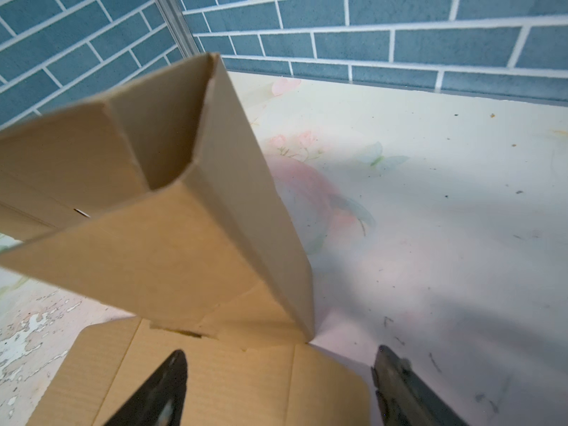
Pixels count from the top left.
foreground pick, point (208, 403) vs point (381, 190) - point (208, 403)
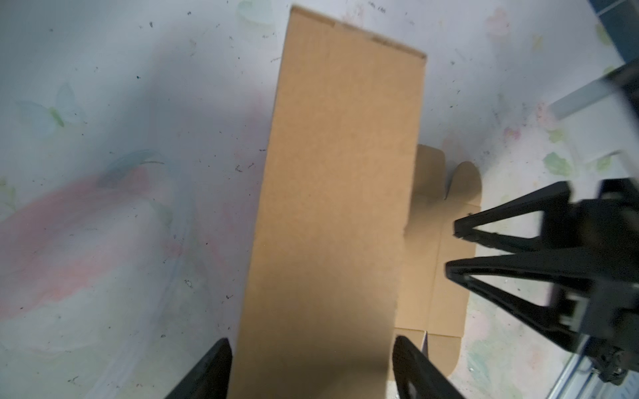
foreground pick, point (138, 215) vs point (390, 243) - point (390, 243)
